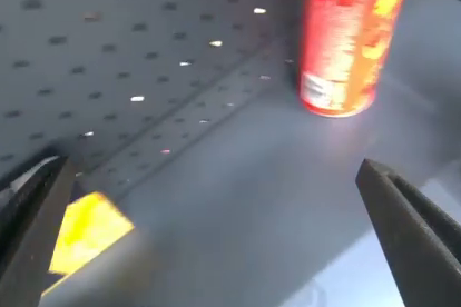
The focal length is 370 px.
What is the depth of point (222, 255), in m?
0.300
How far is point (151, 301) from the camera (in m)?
0.295
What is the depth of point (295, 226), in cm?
29.8
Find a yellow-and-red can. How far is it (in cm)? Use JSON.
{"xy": [351, 13], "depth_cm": 24.1}
